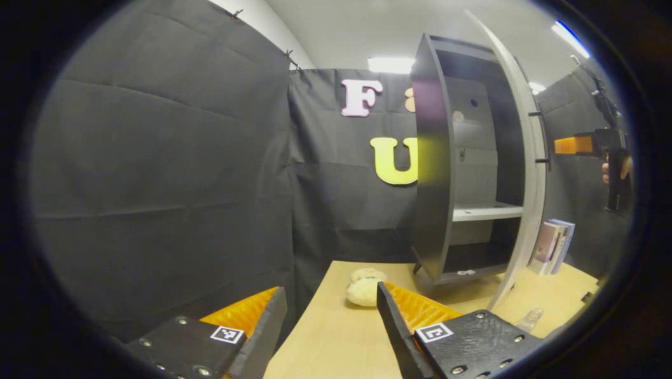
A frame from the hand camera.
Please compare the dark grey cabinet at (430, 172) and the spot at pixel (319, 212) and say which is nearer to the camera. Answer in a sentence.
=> Between the dark grey cabinet at (430, 172) and the spot at pixel (319, 212), the lens is nearest to the dark grey cabinet at (430, 172).
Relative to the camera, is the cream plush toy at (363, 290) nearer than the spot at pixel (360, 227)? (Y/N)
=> Y
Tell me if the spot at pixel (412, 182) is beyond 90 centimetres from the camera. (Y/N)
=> Y
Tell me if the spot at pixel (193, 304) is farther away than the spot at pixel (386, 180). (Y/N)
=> N
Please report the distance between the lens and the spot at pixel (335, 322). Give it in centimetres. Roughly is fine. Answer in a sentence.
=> Along the camera's viewing axis, the spot at pixel (335, 322) is 49 centimetres out.
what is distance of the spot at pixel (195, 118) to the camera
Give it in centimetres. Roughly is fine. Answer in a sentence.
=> The depth of the spot at pixel (195, 118) is 60 centimetres.
